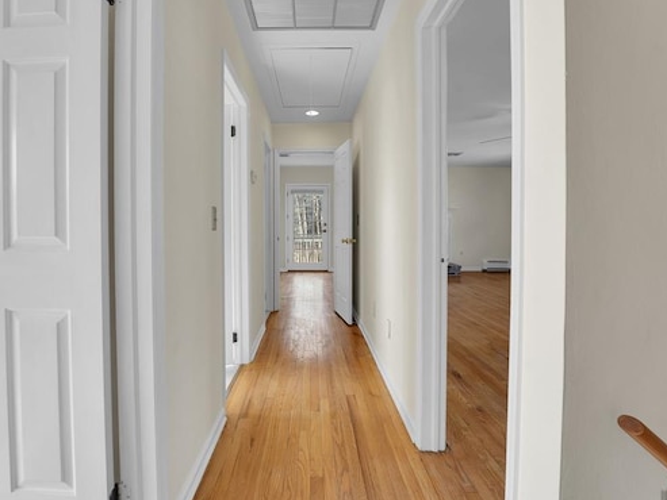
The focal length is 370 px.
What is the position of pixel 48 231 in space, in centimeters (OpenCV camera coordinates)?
(-88, -6, 109)

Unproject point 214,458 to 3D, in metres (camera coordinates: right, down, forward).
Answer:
(-0.58, 1.00, 1.78)

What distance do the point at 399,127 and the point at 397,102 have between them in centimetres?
19

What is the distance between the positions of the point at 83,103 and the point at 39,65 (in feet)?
0.61

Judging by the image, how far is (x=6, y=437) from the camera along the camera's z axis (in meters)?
1.12

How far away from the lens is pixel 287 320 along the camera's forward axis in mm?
4355

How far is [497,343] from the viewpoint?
3590 millimetres

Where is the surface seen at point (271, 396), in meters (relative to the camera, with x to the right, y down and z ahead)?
(-0.41, 0.96, 2.43)

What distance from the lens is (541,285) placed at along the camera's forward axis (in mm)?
934

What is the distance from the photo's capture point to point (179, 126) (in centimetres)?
141

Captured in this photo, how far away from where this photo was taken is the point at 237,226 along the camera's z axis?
2.88 m

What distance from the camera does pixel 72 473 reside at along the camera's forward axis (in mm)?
1138

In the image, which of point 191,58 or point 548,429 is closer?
point 548,429

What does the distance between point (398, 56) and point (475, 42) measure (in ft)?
3.39

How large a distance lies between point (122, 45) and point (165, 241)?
65cm

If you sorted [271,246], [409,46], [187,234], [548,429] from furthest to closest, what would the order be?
[271,246] > [409,46] > [187,234] > [548,429]

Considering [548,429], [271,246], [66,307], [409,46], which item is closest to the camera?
[548,429]

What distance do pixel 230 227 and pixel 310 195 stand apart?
623cm

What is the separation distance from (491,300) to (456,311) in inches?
43.2

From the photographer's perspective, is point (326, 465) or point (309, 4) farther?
point (309, 4)

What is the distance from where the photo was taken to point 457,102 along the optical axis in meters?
4.49

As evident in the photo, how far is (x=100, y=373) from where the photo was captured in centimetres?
111

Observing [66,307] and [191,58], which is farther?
[191,58]
